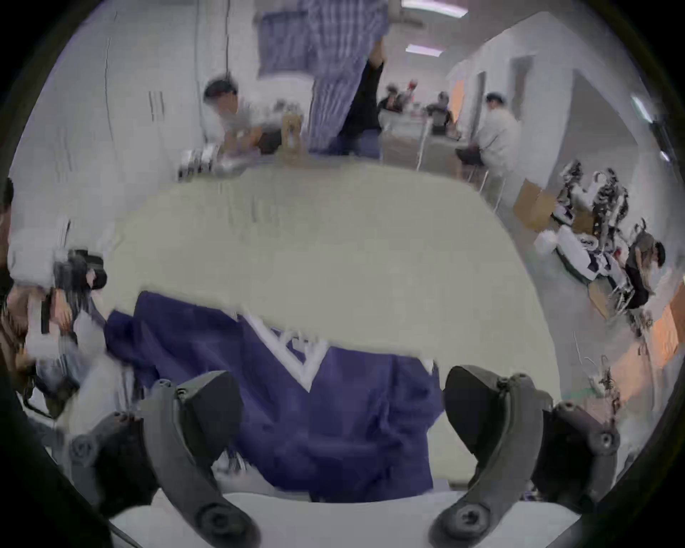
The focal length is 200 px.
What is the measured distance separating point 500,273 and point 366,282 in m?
0.361

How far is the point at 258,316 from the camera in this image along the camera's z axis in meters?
0.340

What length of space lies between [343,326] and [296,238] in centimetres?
26.8

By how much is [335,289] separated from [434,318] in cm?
19.4

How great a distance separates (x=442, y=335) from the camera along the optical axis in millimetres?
314

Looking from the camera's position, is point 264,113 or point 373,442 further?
point 264,113

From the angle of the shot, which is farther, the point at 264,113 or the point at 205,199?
the point at 264,113

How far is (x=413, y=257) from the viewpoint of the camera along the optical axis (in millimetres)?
451

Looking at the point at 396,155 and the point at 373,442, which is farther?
the point at 396,155

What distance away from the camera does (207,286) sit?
0.384 metres

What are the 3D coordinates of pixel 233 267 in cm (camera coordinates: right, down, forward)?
(-25.3, -1.8, 42.6)

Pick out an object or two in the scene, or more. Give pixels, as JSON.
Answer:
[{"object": "shirt", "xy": [333, 426]}]

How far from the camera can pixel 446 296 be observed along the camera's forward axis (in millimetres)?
373

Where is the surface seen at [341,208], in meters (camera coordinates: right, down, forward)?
(-0.004, -0.204, 0.604)

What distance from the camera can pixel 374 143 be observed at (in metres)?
1.089

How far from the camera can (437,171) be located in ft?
7.084

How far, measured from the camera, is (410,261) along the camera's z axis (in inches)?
17.38

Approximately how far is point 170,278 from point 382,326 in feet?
1.708
